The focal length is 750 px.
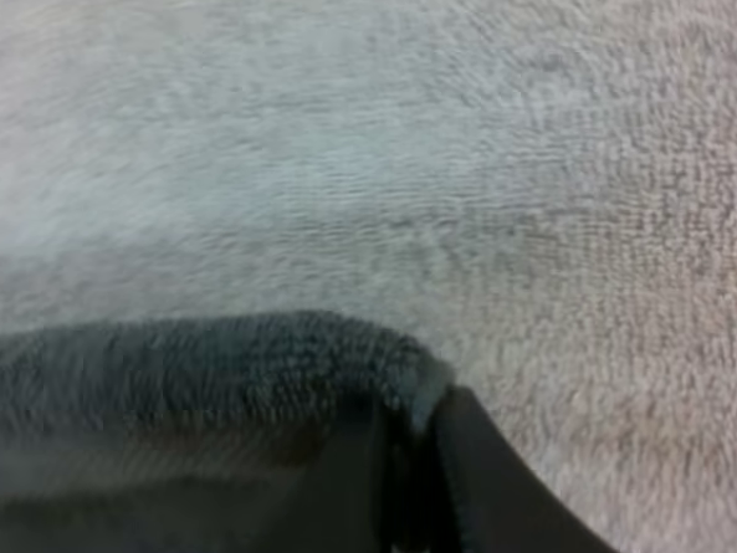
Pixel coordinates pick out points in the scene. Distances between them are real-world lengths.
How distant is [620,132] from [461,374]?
0.201ft

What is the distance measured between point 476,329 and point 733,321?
51 mm

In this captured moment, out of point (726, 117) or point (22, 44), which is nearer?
point (726, 117)

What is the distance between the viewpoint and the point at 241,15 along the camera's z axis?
0.624ft

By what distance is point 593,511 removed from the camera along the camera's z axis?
0.513ft

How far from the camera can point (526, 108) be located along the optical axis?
0.166 metres

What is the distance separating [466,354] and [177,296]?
0.247 ft

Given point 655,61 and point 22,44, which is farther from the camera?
point 22,44

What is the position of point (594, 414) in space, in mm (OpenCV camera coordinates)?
(47, 29, 157)

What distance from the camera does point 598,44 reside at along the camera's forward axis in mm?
161

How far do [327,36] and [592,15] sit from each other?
2.39 inches

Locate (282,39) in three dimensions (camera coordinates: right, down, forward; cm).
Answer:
(-2.1, -5.8, 18.6)

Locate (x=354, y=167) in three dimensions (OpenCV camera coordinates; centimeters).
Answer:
(-0.3, -2.6, 17.8)

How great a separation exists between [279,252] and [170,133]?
1.73 inches

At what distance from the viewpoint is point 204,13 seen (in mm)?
194

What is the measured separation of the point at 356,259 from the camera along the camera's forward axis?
0.176 metres

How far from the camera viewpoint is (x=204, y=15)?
0.193 meters

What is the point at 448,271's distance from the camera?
0.169 meters

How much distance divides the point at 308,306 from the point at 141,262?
48 millimetres

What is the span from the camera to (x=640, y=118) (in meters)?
0.158

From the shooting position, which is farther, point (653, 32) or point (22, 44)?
point (22, 44)
